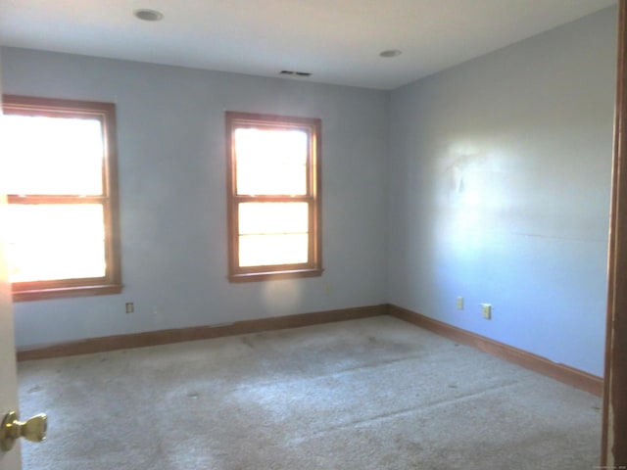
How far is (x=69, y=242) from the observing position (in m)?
3.75

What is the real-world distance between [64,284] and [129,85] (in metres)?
1.80

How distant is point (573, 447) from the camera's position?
2.32m

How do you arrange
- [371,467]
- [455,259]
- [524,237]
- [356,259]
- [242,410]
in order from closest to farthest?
[371,467] → [242,410] → [524,237] → [455,259] → [356,259]

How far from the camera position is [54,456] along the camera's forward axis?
225cm

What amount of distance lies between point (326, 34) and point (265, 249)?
2.13 m

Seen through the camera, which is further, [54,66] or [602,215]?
[54,66]

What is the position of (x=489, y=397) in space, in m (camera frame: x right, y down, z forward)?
(1.17, 1.08, 2.92)

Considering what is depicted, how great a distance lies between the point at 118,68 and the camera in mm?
3779

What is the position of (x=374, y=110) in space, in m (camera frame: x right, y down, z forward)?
(0.68, -1.38, 4.87)

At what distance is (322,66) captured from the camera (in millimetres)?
3990

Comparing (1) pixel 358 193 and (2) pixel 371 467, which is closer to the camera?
(2) pixel 371 467

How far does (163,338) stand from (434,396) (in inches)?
96.5

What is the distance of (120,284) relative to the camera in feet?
12.7

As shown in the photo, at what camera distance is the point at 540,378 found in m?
3.22

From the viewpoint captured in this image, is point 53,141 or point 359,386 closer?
point 359,386

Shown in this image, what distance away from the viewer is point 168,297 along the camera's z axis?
4055 millimetres

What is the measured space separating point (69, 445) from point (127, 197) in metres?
2.11

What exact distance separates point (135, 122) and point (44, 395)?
7.41 ft

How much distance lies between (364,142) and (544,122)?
197 centimetres

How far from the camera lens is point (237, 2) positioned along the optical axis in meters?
2.69

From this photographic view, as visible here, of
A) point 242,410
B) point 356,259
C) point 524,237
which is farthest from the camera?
point 356,259

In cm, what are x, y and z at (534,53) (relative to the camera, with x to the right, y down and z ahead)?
(165, -136, 329)
